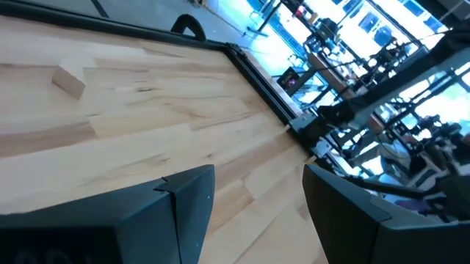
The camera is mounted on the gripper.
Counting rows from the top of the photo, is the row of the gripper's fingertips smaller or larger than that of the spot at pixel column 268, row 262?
smaller
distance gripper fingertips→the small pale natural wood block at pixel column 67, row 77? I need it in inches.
approximately 12in
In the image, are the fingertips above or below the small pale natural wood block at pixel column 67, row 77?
below
